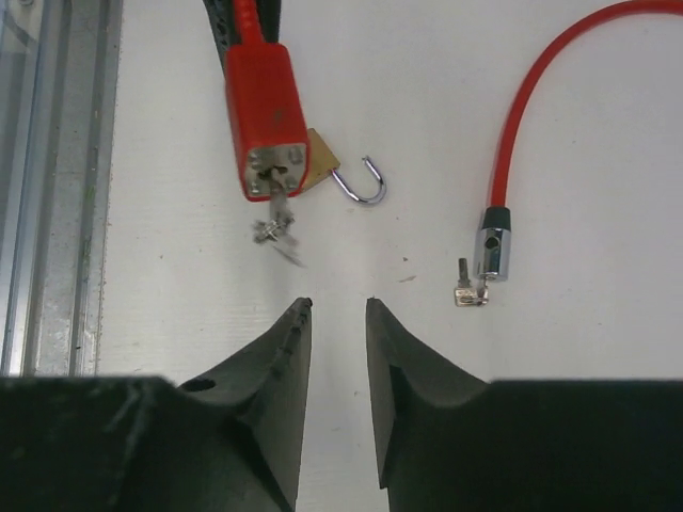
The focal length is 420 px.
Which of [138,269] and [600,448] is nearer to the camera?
[600,448]

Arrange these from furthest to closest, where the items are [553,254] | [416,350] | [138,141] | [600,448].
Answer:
[553,254]
[138,141]
[416,350]
[600,448]

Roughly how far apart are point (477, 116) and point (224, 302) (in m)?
0.279

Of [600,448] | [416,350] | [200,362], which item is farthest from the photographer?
[200,362]

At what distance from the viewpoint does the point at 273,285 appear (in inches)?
12.71

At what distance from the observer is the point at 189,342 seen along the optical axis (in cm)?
30.5

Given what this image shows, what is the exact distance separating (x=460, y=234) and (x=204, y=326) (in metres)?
0.221

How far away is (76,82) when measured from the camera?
342 millimetres

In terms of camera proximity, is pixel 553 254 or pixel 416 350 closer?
pixel 416 350

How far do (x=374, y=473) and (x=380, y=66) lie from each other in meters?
0.343

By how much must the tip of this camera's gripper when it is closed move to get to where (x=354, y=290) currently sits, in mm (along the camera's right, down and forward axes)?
(11, 8, 181)

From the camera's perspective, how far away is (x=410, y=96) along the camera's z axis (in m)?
0.378

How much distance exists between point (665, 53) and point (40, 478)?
590 millimetres

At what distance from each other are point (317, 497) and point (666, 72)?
52.6 cm

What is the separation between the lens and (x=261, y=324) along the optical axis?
0.315 meters

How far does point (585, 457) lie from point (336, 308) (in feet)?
0.972

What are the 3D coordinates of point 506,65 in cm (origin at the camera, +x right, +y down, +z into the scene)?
(15.9, -18.9, 40.1)

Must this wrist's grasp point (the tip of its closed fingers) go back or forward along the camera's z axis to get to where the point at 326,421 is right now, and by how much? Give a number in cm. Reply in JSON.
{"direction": "forward", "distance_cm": 15.6}

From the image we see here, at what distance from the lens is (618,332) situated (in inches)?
13.95

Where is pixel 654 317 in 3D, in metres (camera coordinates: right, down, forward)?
(0.275, 0.052, 0.362)

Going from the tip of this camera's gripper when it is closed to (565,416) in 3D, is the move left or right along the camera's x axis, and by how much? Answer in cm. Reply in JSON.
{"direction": "right", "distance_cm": 1.9}

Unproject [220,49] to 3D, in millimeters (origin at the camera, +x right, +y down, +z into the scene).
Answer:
(-42, -71, 140)

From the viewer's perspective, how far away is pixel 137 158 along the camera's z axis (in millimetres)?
330

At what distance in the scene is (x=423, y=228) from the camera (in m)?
0.351

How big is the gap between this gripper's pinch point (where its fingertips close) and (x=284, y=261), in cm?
18.5

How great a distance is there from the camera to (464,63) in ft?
1.297

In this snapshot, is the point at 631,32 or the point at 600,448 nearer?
the point at 600,448
